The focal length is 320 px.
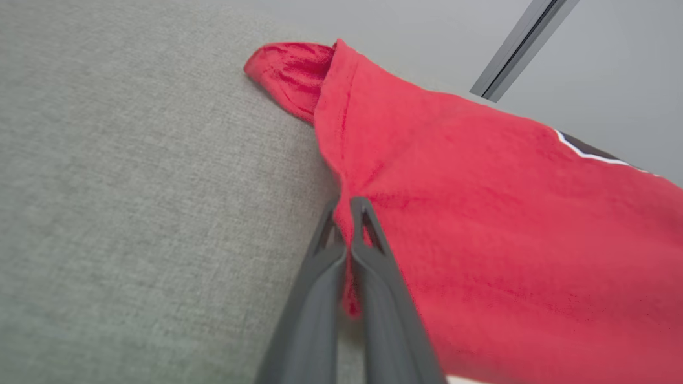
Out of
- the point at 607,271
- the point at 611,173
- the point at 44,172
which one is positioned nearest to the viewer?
the point at 44,172

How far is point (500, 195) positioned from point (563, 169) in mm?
47

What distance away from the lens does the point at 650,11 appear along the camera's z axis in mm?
466

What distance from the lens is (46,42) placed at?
158mm

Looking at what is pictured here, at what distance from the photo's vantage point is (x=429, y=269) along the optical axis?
0.123 m

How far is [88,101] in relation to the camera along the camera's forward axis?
5.51 inches

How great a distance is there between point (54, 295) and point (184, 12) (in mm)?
214

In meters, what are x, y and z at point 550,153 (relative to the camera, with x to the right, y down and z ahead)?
(0.118, -0.022, 0.172)

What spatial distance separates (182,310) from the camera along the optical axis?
0.320ft

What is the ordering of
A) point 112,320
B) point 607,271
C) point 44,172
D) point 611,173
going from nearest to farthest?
1. point 112,320
2. point 44,172
3. point 607,271
4. point 611,173

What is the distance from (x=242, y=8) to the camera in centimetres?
27.1

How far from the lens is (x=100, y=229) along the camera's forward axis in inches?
4.15

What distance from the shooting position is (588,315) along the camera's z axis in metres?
0.126

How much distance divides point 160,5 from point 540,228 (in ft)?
0.929

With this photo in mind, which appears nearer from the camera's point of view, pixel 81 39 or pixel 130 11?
pixel 81 39

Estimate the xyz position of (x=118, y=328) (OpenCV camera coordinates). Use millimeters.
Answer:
(-62, 38, 90)

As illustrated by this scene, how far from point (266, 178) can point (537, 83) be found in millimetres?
639

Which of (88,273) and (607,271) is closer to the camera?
(88,273)

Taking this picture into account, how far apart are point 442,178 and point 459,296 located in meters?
0.057

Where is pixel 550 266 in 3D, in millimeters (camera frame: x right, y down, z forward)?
(89, 32, 131)

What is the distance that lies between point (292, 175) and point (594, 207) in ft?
0.516

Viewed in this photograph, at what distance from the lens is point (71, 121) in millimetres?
130
